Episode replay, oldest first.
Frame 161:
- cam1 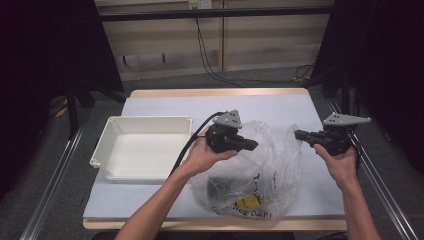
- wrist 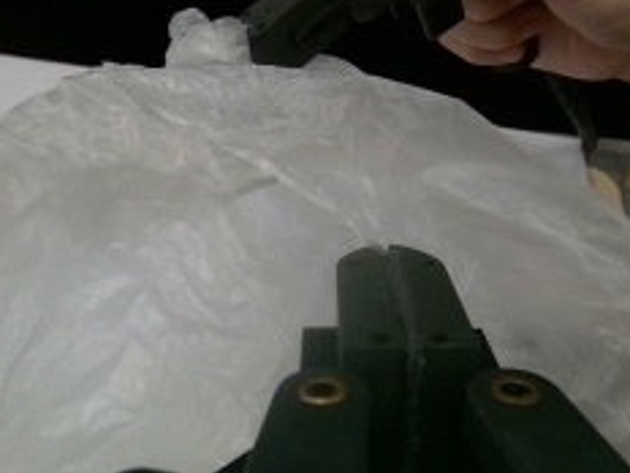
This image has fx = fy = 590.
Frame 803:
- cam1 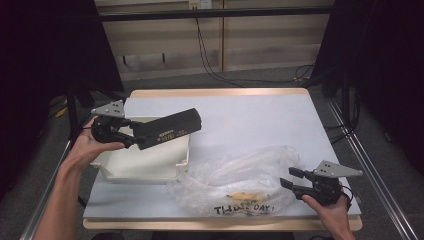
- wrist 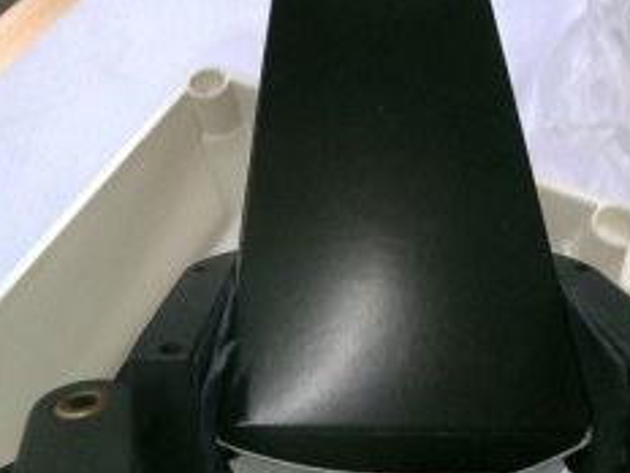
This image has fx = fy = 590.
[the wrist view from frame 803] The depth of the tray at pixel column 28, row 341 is 8.6 in.
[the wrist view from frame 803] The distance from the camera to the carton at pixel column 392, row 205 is 3.8 in.
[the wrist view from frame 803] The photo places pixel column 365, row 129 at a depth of 4.3 in.
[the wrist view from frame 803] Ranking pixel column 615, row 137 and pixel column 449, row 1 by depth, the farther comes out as pixel column 615, row 137.
